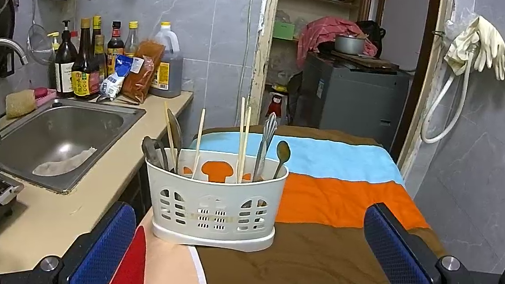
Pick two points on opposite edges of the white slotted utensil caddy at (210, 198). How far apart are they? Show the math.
True span: about 17.4 cm
Edges: (150, 192), (278, 206)
Span in pixels = sqrt((278 - 150)^2 + (206 - 192)^2) = 129 px
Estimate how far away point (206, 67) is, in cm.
96.4
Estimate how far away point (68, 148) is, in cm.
75.4
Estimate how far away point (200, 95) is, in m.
1.004
